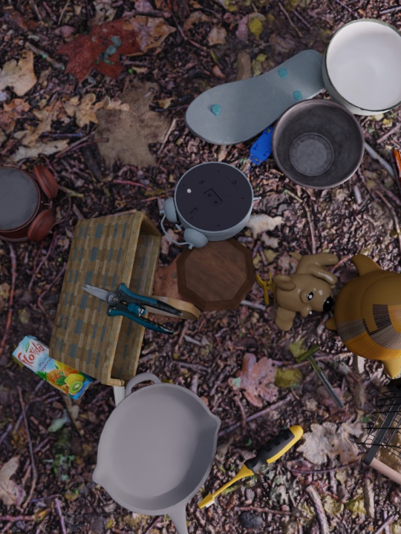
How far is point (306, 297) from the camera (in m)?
1.003
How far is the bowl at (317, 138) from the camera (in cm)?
108.7
